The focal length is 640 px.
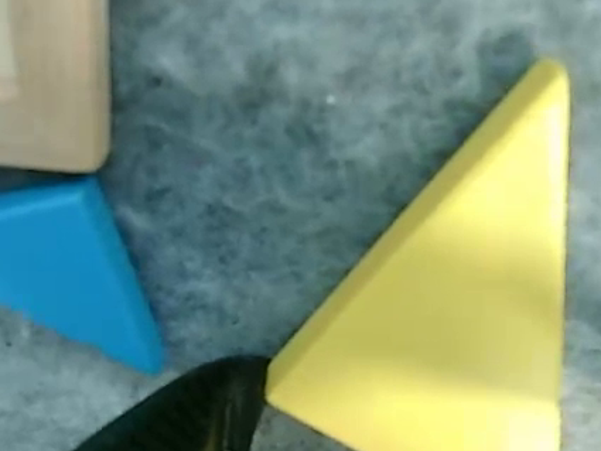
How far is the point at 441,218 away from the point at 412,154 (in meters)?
0.010

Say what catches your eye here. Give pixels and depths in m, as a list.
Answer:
- light blue triangle (44, 260): 0.095 m
- yellow triangle (460, 340): 0.101 m

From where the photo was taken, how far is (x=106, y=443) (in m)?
0.088

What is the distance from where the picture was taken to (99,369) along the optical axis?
0.113 metres

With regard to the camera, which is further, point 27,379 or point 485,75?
point 27,379

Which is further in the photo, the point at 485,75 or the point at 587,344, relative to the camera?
the point at 587,344

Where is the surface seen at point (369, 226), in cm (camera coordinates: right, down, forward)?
(1.1, 0.0, 10.1)

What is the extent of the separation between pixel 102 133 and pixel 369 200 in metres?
0.040

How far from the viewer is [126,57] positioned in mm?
87

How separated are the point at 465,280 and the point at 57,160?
61 millimetres

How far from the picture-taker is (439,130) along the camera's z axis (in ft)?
0.306

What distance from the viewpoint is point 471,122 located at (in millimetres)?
93

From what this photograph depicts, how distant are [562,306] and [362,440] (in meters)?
0.040

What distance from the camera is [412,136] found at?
0.307 feet

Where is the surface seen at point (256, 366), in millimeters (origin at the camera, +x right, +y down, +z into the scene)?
(-7, 24, 109)

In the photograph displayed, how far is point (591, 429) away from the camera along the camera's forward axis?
0.408 ft

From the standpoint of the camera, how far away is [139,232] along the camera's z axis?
0.100 meters
